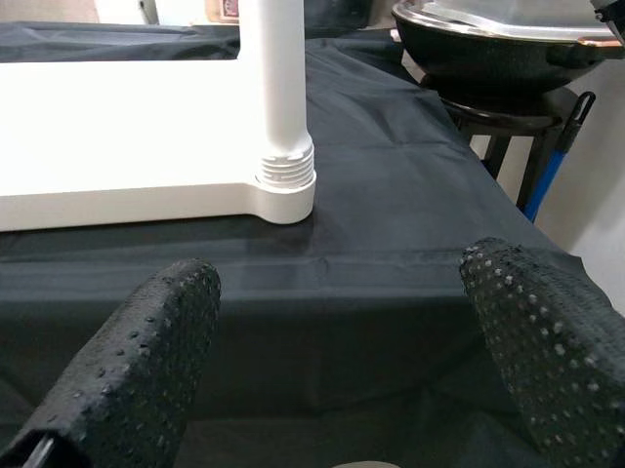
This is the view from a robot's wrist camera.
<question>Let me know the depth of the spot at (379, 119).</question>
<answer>0.551 meters</answer>
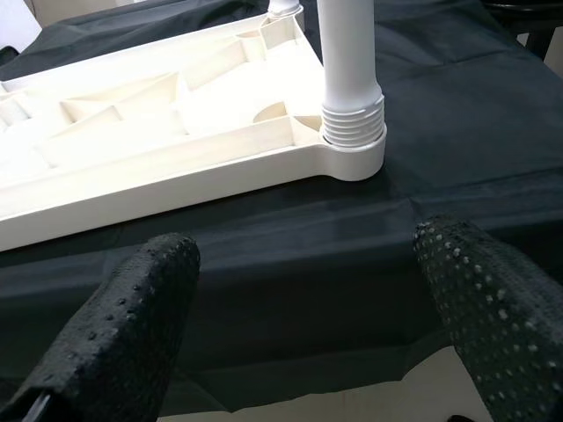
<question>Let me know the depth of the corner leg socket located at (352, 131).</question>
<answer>0.275 meters</answer>
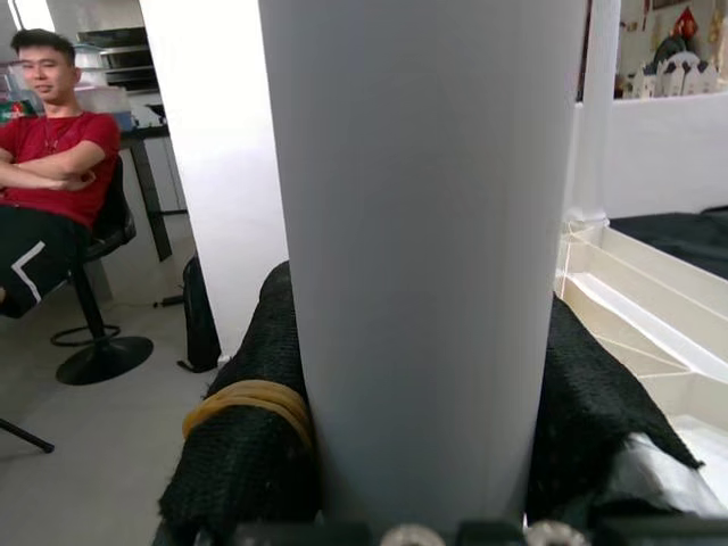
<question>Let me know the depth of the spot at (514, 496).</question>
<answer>0.064 meters</answer>
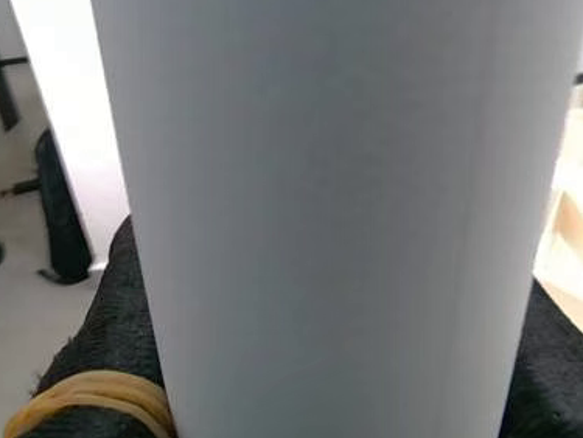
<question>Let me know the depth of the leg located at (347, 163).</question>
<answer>0.054 meters</answer>
